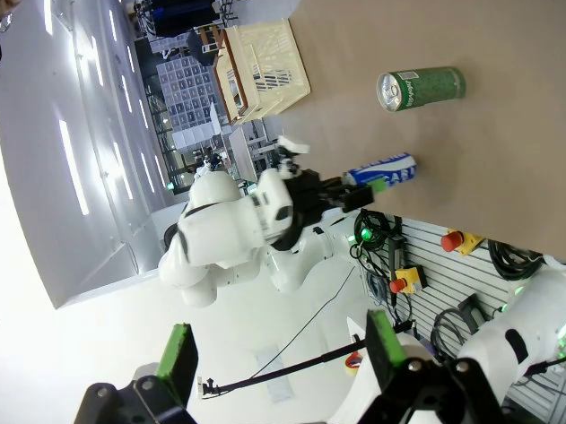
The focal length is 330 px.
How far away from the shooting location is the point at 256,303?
5.151 ft

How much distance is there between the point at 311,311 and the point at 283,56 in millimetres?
1212

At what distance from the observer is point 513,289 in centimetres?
54.3

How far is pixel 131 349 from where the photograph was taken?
1.493 m

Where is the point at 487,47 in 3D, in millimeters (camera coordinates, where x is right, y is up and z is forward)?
(286, 231, 353)

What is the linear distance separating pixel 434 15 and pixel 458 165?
0.254 meters

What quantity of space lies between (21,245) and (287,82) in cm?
182.3

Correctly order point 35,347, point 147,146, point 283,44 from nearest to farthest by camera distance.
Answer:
point 283,44, point 35,347, point 147,146

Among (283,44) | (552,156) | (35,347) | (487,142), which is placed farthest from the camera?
(35,347)

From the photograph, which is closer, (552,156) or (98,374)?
(552,156)

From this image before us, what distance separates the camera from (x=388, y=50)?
557 mm

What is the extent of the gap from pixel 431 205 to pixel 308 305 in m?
1.118

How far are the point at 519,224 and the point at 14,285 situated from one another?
2.370m

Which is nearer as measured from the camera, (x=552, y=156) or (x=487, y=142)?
(x=552, y=156)

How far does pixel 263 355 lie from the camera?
61.42 inches

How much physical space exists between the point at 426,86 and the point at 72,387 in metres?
2.168

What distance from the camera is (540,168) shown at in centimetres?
34.6

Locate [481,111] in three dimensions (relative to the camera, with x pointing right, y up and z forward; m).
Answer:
(0.297, 0.152, 0.413)

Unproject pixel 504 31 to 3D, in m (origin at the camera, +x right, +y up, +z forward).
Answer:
(0.296, 0.243, 0.315)

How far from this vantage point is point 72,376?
1.460 meters

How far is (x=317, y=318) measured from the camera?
160.4 centimetres

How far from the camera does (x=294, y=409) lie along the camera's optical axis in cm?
154.4

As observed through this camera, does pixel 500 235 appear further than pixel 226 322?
No
